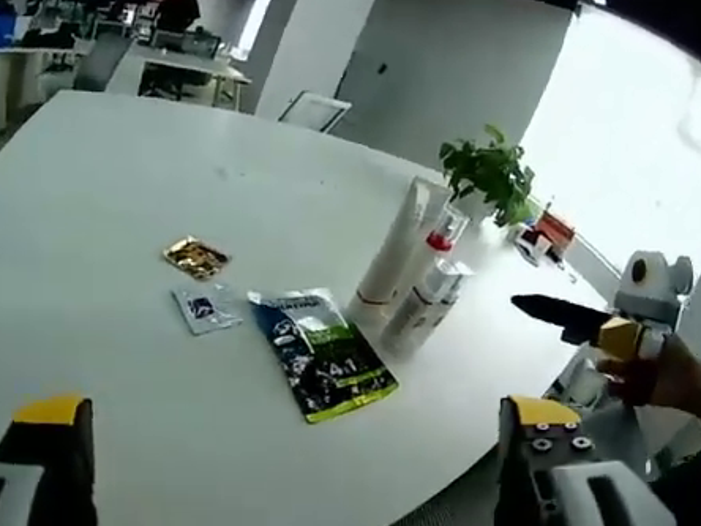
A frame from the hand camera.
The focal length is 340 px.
Please give distance of the white table at (70,349) from the flat green sachet at (322,356). (Unit: mm) Number only.
Answer:
245
Please give distance of point (427,220) from point (507,108). (Unit: mm) Number only.
Answer:
2644
Please give distance of point (556,165) from point (147,455). (Unit: mm) Number only.
Answer:
2788
Please give distance of point (403,59) from point (566,228). (Unit: mm) Number only.
Answer:
2467
